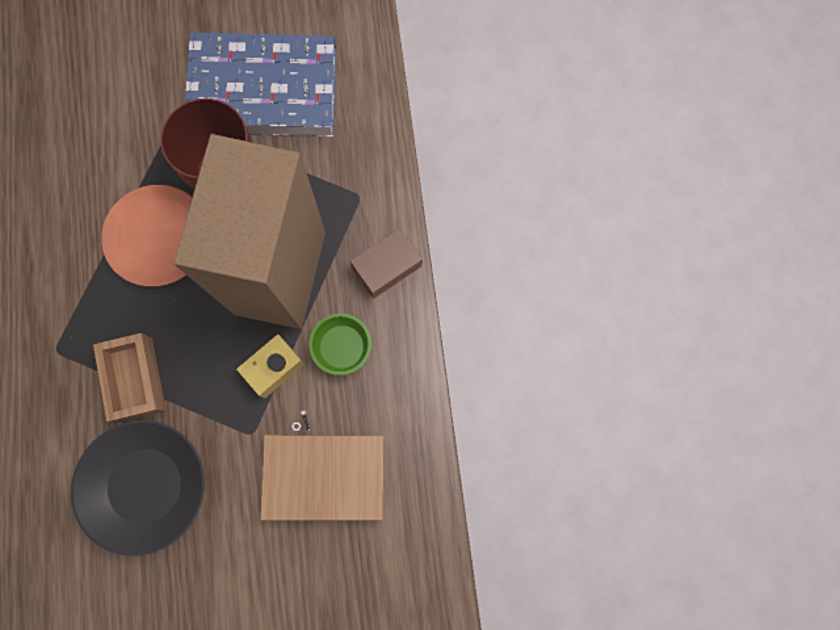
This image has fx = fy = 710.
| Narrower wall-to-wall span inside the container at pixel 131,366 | 39 mm |
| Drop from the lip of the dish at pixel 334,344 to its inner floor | 25 mm |
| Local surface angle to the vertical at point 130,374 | 90° |
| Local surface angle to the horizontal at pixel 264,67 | 0° |
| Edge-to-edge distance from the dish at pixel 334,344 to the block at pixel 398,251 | 35 mm |
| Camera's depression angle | 79° |
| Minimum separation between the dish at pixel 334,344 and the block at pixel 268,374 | 13 mm |
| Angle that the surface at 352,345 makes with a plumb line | 90° |
